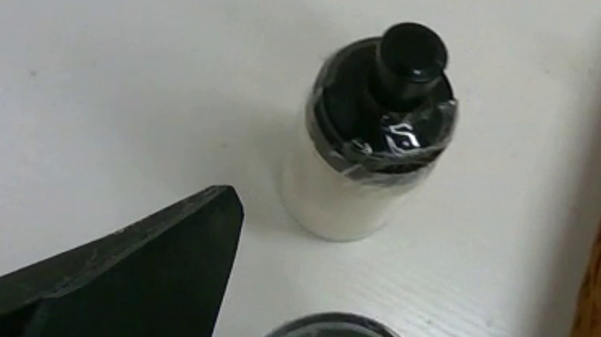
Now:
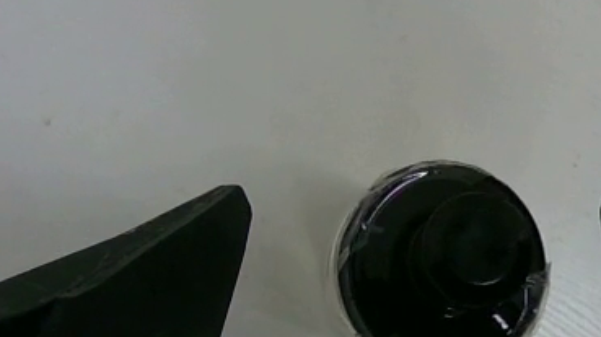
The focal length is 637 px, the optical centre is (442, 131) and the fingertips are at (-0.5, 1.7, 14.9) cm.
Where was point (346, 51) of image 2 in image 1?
[276, 19]
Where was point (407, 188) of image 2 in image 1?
[357, 48]
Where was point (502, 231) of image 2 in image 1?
[429, 44]
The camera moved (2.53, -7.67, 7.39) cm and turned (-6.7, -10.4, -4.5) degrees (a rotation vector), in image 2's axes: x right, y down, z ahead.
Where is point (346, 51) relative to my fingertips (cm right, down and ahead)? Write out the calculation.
Match in image 1: (276, 19)
Lens distortion: small
Corrected for the turn = (276, 19) rotated by (6.7, 10.4, 4.5) degrees = (404, -64)
Parallax in y = -64 - 51 = -115 px
Pixels from centre = -64 - 131 = -195 px
Depth = (focal length × move down - pixels from centre × move ahead) / parallax = (637 × (-7.67) - (-195) × 7.39) / (-115) = (-4885.79 - (-1441.05)) / (-115) = -3444.74 / (-115) = 30.0 cm
Right of the camera = (x - centre x) × depth / focal length = (346 - 442) × 30.0 / 637 = -4.5 cm
Down from the camera = (y - centre y) × depth / focal length = (51 - 131) × 30.0 / 637 = -3.8 cm
Offset = (right, down, depth) - fingertips = (-4.5, -3.8, 30.0) - (-0.5, 1.7, 14.9) = (-4.0, -5.5, 15.1) cm
Between the fingers? no
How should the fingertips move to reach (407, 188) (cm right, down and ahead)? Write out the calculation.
Match in image 1: (357, 48)
Lens distortion: small
Corrected for the turn = (357, 48) rotated by (6.7, 10.4, 4.5) degrees = (482, -31)
Parallax in y = -31 - 188 = -219 px
Pixels from centre = -31 - 131 = -162 px
Depth = (focal length × move down - pixels from centre × move ahead) / parallax = (637 × (-7.67) - (-162) × 7.39) / (-219) = (-4885.79 - (-1197.18)) / (-219) = -3688.61 / (-219) = 16.8 cm
Right of the camera = (x - centre x) × depth / focal length = (407 - 442) × 16.8 / 637 = -0.9 cm
Down from the camera = (y - centre y) × depth / focal length = (188 - 131) × 16.8 / 637 = 1.5 cm
Offset = (right, down, depth) - fingertips = (-0.9, 1.5, 16.8) - (-0.5, 1.7, 14.9) = (-0.4, -0.2, 1.9) cm
Between the fingers? maybe
